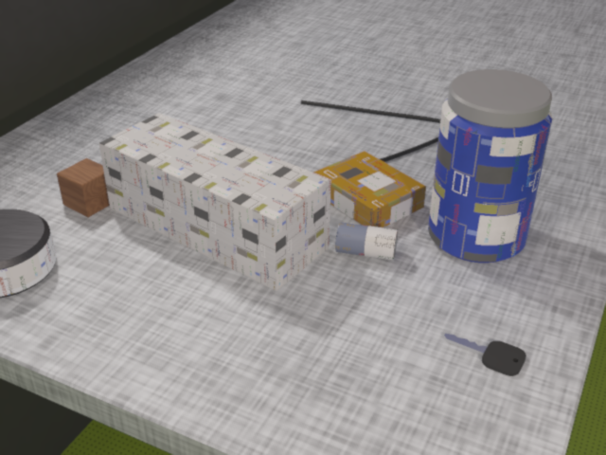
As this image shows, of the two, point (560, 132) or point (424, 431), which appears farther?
point (560, 132)

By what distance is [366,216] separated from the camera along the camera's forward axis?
26.75 inches

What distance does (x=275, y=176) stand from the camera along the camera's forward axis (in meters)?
0.624

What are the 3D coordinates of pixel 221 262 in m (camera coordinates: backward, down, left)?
(-0.643, 0.029, 0.069)

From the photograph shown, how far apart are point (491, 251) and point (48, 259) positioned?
0.366 meters

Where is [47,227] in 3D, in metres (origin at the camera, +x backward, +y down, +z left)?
(-0.632, 0.000, 0.212)

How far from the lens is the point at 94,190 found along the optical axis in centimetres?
69.4

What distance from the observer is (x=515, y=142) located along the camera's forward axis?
573 millimetres

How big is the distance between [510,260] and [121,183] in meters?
0.348

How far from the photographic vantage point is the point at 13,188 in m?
0.743

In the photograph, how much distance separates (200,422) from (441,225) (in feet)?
0.870

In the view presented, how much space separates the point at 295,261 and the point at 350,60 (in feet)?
1.500

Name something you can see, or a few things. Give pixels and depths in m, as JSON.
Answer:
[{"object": "jar", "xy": [489, 164], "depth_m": 0.585}, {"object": "battery", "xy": [366, 241], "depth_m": 0.637}]

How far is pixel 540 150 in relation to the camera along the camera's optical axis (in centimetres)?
59.0

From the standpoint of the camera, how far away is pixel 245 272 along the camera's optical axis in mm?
628

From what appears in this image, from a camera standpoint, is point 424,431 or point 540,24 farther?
point 540,24

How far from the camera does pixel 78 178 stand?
0.689 m

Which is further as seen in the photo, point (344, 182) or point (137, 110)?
point (137, 110)
